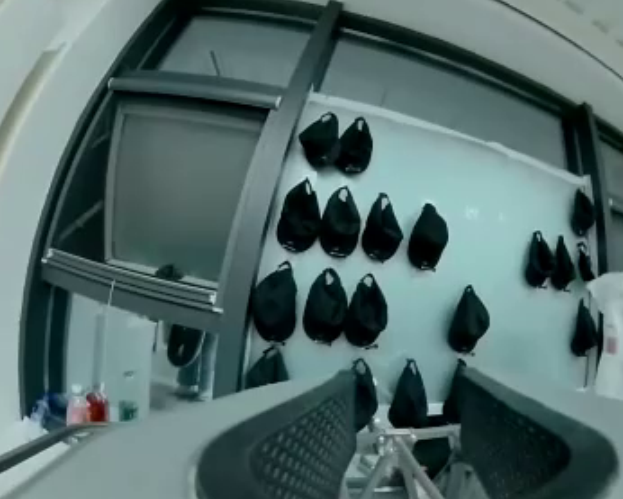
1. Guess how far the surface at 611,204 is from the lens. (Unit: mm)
911 millimeters
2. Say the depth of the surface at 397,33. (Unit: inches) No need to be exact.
47 inches
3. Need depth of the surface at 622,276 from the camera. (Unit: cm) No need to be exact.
51 centimeters
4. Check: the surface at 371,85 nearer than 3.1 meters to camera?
Yep
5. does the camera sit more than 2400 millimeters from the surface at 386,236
Nope
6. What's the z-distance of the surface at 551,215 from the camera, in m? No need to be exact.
1.01 meters
